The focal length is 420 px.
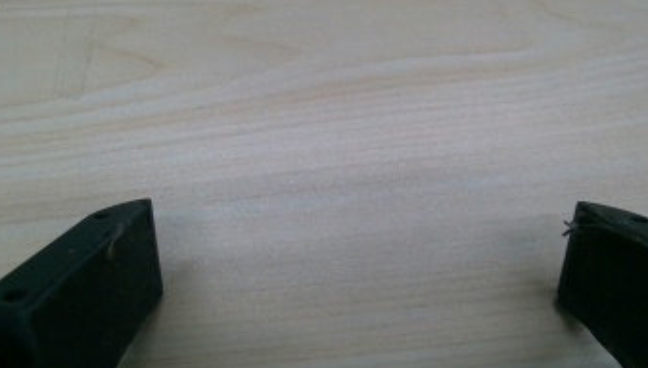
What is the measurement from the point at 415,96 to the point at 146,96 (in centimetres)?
8.2

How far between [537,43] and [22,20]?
0.583 feet

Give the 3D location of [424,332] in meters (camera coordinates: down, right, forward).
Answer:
(0.035, 0.024, 0.096)

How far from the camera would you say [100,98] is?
12.8 centimetres

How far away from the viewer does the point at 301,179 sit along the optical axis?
4.46 inches

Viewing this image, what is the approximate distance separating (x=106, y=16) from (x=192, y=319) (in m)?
0.111

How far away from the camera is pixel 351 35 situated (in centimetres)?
13.9

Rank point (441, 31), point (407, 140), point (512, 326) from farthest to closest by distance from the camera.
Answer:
point (441, 31), point (407, 140), point (512, 326)

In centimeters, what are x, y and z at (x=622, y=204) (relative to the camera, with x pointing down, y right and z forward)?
(0.5, 7.9, 10.9)

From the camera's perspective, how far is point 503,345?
94 mm

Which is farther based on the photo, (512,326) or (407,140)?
(407,140)

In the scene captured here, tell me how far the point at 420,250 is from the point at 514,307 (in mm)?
26

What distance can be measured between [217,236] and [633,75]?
0.440 feet

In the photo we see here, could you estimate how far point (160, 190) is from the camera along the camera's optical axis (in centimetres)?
11.3

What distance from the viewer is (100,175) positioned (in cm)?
11.7

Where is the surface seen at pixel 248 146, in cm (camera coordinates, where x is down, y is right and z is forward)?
(-1.1, -2.1, 11.8)

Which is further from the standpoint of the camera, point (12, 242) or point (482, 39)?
point (482, 39)

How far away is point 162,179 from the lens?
0.114 metres

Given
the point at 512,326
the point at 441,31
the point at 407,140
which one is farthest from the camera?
the point at 441,31

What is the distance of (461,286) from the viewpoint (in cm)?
10.1

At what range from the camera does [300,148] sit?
11.8 centimetres
